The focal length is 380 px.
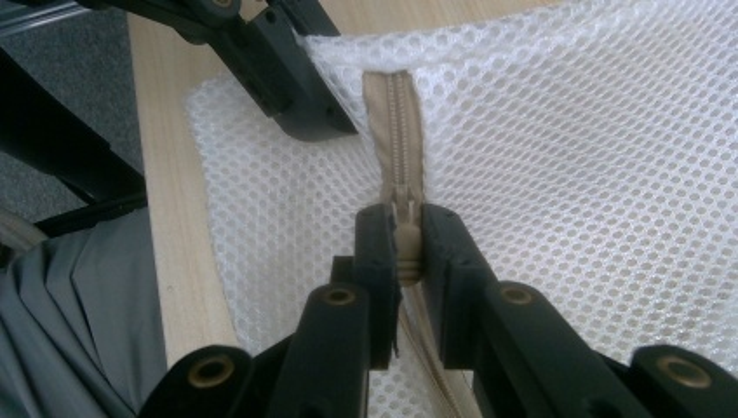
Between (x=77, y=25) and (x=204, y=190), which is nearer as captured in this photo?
(x=204, y=190)

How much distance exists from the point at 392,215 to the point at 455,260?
2.8 centimetres

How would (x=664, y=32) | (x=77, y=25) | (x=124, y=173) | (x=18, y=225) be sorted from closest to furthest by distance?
(x=664, y=32) < (x=18, y=225) < (x=124, y=173) < (x=77, y=25)

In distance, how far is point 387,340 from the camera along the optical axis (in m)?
0.075

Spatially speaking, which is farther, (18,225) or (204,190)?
(18,225)

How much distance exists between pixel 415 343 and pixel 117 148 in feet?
3.373

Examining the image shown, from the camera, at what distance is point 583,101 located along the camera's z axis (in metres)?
0.139

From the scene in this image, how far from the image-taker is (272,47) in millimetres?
108

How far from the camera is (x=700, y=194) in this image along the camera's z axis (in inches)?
5.20

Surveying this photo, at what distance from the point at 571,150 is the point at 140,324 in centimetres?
22.3

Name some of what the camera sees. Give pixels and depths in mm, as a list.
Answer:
- beige zipper [394, 131]: 112 mm

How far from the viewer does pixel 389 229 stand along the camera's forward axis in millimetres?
90

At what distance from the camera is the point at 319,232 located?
0.402ft

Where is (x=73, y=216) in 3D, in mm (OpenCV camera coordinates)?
(-248, 6, 316)

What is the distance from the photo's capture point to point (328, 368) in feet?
0.172

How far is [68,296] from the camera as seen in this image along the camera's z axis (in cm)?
20.6

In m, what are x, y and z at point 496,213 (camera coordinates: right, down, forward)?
(0.047, 0.001, 0.137)

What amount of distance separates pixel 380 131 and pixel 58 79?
1203 mm
